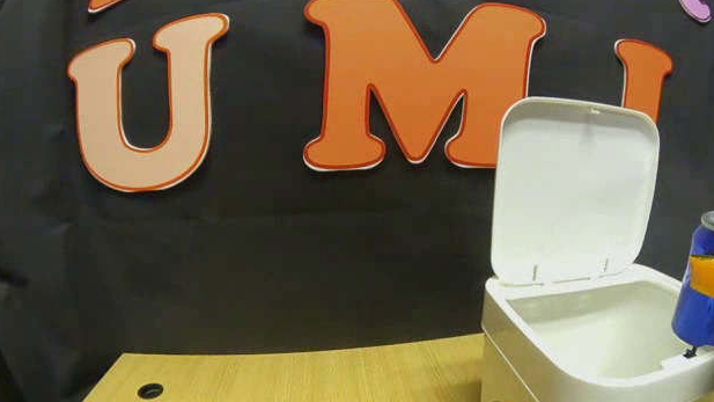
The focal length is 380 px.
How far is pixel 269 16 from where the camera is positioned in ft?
1.570

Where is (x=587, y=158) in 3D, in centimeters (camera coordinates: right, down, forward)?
(23.2, -5.8, 32.1)

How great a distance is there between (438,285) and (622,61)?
2.022ft

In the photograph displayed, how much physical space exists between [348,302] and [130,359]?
0.490 meters

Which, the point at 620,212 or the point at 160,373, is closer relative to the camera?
the point at 620,212

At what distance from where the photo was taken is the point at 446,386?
0.517 m

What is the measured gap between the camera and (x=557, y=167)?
0.326m

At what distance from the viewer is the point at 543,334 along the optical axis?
354mm

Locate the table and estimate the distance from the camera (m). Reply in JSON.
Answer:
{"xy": [366, 384], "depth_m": 0.543}

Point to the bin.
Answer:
[597,372]

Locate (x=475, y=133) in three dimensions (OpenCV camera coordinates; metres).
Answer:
(0.185, -0.126, 0.559)

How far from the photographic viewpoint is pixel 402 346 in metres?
0.653

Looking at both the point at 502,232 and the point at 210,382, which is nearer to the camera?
the point at 502,232

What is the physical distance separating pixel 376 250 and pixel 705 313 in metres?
0.493

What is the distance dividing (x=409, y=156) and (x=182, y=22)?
1.459ft

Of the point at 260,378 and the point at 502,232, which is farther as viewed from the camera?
the point at 260,378

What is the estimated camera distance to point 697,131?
22.20 inches

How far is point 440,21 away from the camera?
19.72 inches

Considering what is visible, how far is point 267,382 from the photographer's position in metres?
0.548
